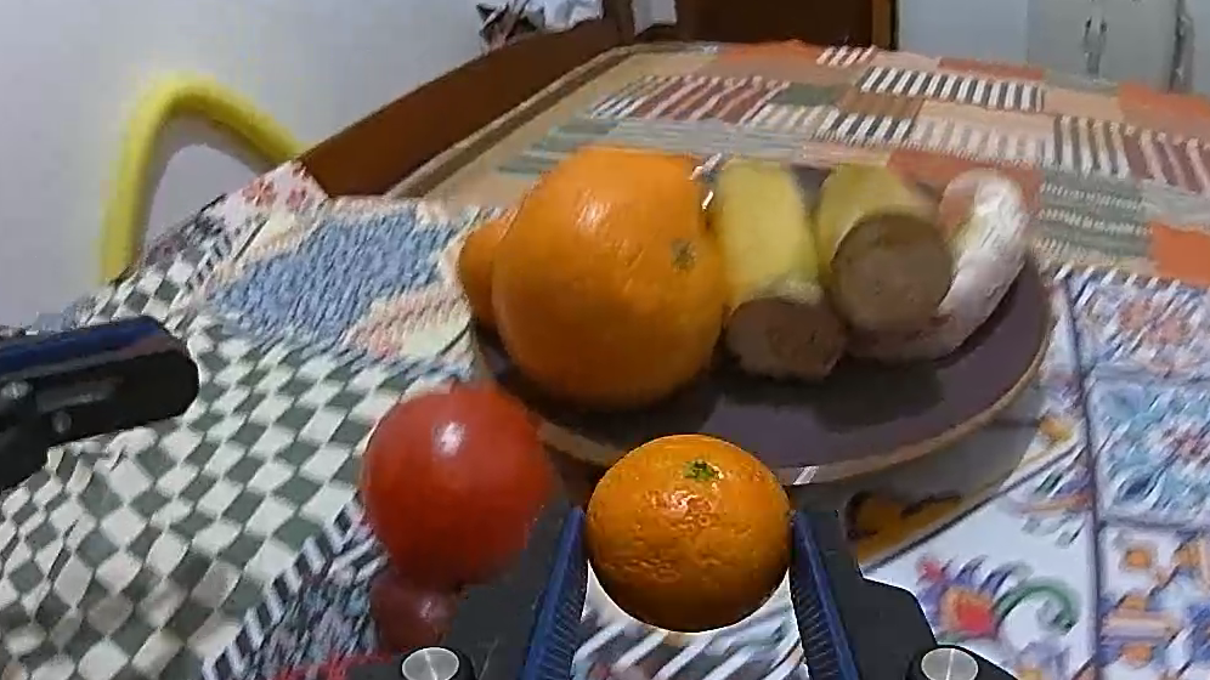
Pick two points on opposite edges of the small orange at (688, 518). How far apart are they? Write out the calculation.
True size ≈ 3.1 cm
Edge pixels: (688, 435), (688, 630)
Size in pixels = 630 - 435 = 195 px
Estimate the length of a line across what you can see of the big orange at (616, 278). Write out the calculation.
True size ≈ 6.3 cm
Edge pixels: (493, 278), (723, 278)
Size in pixels = 723 - 493 = 230 px
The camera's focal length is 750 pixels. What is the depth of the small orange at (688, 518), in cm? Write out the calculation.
Distance = focal length × true size / size in pixels = 750 × 3.1 / 195 = 11.9 cm
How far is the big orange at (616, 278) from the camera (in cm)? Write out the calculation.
Distance = focal length × true size / size in pixels = 750 × 6.3 / 230 = 20.5 cm
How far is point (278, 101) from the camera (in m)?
1.353
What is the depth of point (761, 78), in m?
1.151
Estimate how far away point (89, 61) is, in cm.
92.6
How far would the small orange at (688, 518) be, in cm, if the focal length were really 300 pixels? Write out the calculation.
Distance = focal length × true size / size in pixels = 300 × 3.1 / 195 = 4.8 cm
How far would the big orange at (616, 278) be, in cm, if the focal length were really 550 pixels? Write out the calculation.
Distance = focal length × true size / size in pixels = 550 × 6.3 / 230 = 15.1 cm
